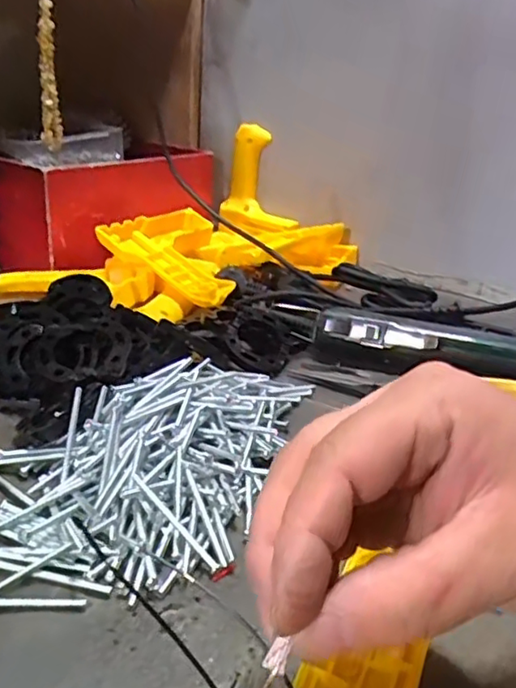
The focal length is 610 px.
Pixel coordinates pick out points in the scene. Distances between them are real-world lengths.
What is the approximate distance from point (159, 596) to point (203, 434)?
0.369 ft

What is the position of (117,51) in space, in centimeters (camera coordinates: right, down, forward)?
(-17.3, -36.0, 76.0)

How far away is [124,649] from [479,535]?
0.491 ft

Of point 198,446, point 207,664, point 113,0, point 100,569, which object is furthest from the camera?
point 113,0

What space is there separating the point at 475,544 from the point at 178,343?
0.977 feet

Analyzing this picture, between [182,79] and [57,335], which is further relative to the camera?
[182,79]

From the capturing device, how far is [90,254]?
24.71 inches

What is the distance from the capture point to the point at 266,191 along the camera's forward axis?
3.275ft

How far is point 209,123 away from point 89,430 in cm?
57.2

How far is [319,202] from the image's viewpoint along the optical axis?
3.157ft

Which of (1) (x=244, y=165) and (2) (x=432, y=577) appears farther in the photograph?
(1) (x=244, y=165)

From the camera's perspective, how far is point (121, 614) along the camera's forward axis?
24.8 cm

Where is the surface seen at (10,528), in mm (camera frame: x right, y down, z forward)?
(-118, 88, 292)

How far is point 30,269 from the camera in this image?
0.62 meters

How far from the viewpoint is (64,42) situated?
76.7 centimetres

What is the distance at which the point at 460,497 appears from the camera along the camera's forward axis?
0.16 metres

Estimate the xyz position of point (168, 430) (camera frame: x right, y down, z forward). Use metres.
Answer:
(-0.050, 0.049, 0.344)

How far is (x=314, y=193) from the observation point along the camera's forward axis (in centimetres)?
95.4

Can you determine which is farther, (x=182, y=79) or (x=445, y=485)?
(x=182, y=79)

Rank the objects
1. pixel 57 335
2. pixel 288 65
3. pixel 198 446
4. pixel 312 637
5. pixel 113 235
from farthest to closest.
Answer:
pixel 288 65, pixel 113 235, pixel 57 335, pixel 198 446, pixel 312 637

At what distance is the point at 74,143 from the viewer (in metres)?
0.73

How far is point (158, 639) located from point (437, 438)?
0.14 metres

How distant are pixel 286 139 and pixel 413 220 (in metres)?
0.22
